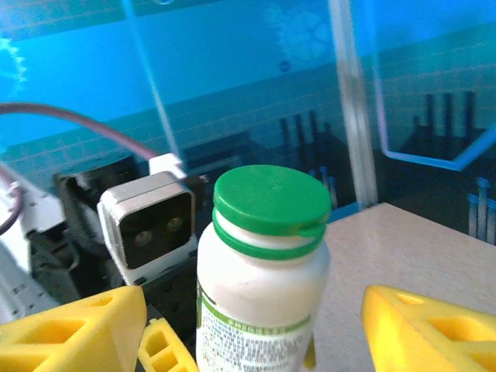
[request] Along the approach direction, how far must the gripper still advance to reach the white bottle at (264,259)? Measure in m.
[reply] 0.007 meters
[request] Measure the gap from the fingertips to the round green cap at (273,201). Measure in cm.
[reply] 3.2 centimeters
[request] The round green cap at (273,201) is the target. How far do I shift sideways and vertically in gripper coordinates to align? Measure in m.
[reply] right by 0.006 meters, then up by 0.026 meters
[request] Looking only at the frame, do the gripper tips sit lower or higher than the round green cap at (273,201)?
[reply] lower
